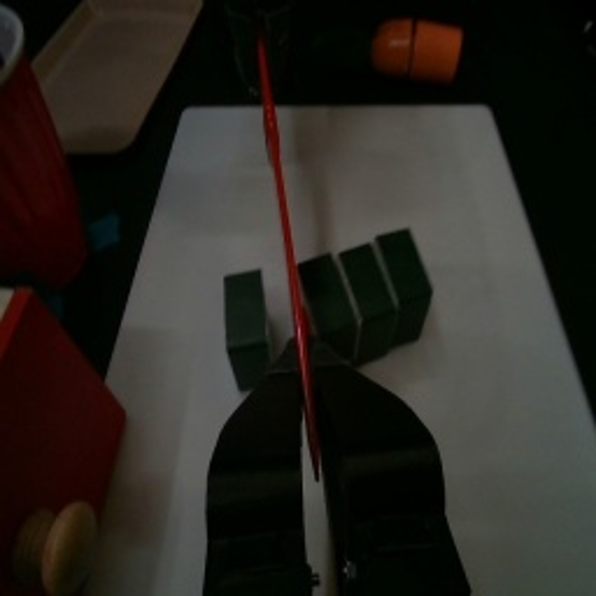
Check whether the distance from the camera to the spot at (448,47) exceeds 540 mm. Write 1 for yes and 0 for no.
0
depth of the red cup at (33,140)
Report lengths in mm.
About 184 mm
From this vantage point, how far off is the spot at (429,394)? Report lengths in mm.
About 183 mm
